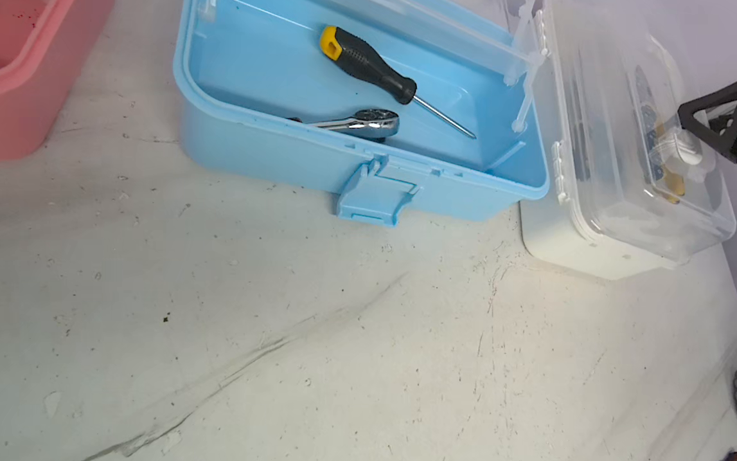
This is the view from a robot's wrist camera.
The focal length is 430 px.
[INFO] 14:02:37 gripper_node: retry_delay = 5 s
1. Which of the surface at (318,134) and the surface at (446,425) is at the greater distance from the camera? Use a full sentence.
Comparing the surface at (446,425) and the surface at (318,134), the more distant object is the surface at (446,425).
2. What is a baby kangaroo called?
A joey
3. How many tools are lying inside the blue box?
There are two tools inside the blue box.
4. I want to know how far the white toolbox near (581,247) is from the camera. [centimeters] Use a full sentence.
The white toolbox near (581,247) sits 37.4 centimeters from the camera.
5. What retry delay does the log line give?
The retry delay is 5 s.
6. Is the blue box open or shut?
Open
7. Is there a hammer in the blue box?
No, there isn't.
